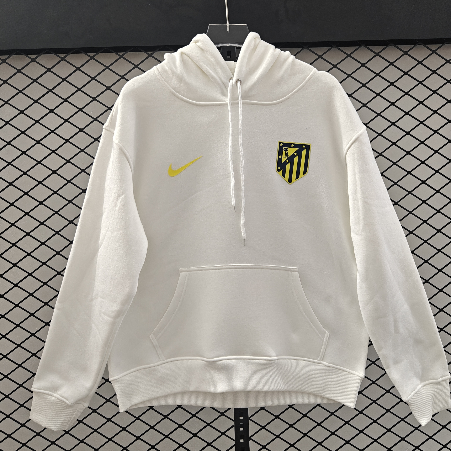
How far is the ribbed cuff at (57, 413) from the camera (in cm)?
79.5
